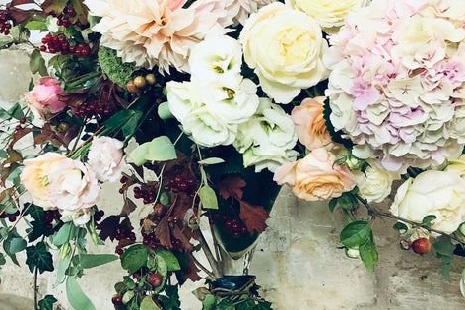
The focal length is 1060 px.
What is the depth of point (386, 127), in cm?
109.6
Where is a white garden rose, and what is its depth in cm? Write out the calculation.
Pixel: (284, 50)
Edges: (268, 5), (297, 92)
Size in pixels = √((297 − 268)² + (92 − 5)²) = 92 px
Actual size ≈ 9.7 cm
Depth = focal length × actual size ÷ size in pixels = 1060 × 9.7 ÷ 92 = 111.8 cm
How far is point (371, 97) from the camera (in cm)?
108.8
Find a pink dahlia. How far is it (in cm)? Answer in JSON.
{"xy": [150, 20], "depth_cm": 114.5}
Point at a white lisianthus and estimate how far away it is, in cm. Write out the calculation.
Pixel: (212, 109)
Edges: (169, 109), (257, 106)
Size in pixels = √((257 − 169)² + (109 − 106)²) = 88 px
Actual size ≈ 9.3 cm
Depth = focal length × actual size ÷ size in pixels = 1060 × 9.3 ÷ 88 = 112.0 cm
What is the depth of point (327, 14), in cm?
113.1
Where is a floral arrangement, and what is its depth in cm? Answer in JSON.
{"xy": [268, 93], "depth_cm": 115.2}
